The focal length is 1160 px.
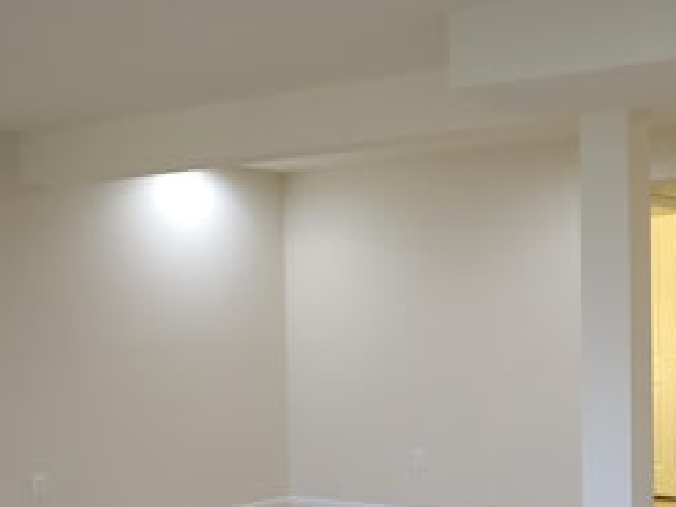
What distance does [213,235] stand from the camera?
750 cm

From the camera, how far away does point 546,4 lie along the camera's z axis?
12.1 ft

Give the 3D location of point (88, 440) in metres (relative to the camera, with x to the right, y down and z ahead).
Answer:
(-1.40, 1.07, 6.70)

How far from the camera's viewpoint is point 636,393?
13.6ft

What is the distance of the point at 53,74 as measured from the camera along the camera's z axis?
16.2 feet

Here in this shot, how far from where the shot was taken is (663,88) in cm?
384

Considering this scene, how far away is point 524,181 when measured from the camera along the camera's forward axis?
685cm

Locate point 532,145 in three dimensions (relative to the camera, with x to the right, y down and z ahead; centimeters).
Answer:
(115, -63, 680)

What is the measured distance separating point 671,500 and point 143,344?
3.58 metres

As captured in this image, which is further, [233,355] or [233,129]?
[233,355]

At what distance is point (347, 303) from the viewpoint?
764 centimetres

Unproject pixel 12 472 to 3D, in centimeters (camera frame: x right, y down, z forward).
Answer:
(-173, 118, 635)

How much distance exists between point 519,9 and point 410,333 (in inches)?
149

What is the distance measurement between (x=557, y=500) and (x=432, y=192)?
2.06m

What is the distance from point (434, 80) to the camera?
186 inches

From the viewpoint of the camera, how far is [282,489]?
7.80m

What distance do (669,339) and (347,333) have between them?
2.21m

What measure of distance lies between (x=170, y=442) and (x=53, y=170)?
182 cm

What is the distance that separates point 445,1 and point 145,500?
4.18m
